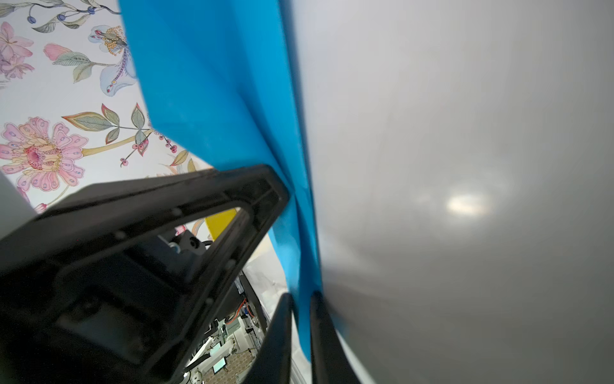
- The spot at pixel (379, 173) vs the spot at pixel (54, 154), which is nearer the lens?
= spot at pixel (379, 173)
- Which is closer to the camera if you compare the spot at pixel (380, 242) and the spot at pixel (114, 200)?
= spot at pixel (380, 242)
- distance from camera to the spot at pixel (96, 327) in centimetres? Digits only.
= 6.5
- Can you tell how far the spot at pixel (125, 366) is from the camera in centimetres? Digits only.
= 6.8
- Can you tell how far the spot at pixel (94, 175) is from the camera in centimetres? Digits only.
= 53.2
- How long would a straight line from the spot at pixel (380, 242) to the spot at pixel (96, 327) be in centimetres? Digits only.
= 8.7
- Distance between the spot at pixel (125, 366) and the spot at pixel (54, 154) please
[centimetres] Digits only.
= 67.2
